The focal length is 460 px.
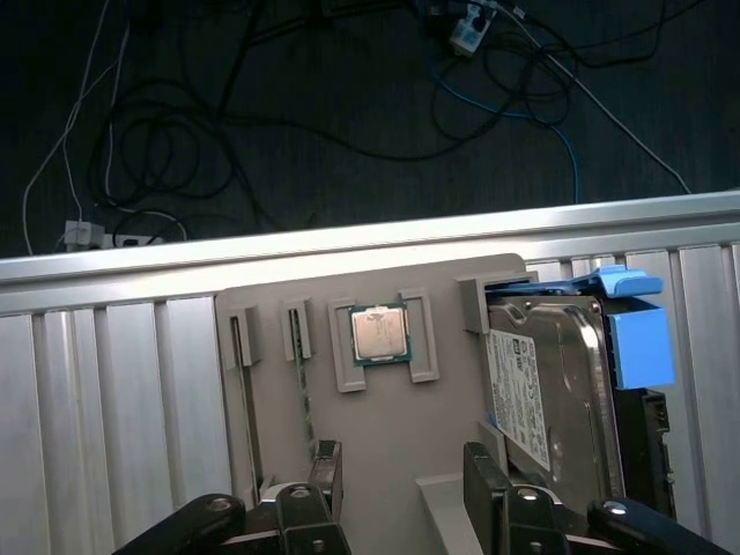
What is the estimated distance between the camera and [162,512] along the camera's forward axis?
0.976 feet

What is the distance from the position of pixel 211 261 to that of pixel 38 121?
1150 mm

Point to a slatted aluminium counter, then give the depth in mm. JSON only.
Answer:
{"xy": [116, 406], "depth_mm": 299}

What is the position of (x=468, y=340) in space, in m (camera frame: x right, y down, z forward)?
(0.066, 0.038, 0.304)

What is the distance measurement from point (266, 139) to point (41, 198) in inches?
22.44

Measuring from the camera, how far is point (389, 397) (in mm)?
300

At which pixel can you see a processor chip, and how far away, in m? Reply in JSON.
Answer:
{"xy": [376, 333], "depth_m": 0.290}

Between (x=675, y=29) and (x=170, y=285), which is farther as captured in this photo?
(x=675, y=29)

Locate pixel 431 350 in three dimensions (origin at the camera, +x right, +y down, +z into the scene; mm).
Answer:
(40, 43, 293)

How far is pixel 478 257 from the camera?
309 millimetres

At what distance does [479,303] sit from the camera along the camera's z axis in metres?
0.27

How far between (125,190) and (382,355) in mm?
1065

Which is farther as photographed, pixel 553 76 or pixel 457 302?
pixel 553 76

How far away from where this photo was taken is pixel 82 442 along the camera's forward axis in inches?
11.68

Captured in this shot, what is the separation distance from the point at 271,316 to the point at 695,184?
4.281 ft

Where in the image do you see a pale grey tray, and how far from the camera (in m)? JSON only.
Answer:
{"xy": [383, 427], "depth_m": 0.299}

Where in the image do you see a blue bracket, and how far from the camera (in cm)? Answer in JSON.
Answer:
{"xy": [635, 340], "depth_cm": 15.4}

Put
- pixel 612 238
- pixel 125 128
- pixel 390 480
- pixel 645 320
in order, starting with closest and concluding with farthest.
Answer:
pixel 645 320 → pixel 390 480 → pixel 612 238 → pixel 125 128

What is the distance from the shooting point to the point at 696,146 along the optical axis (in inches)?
46.76

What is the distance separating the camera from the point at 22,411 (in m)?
0.29

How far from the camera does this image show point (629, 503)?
4.09 inches
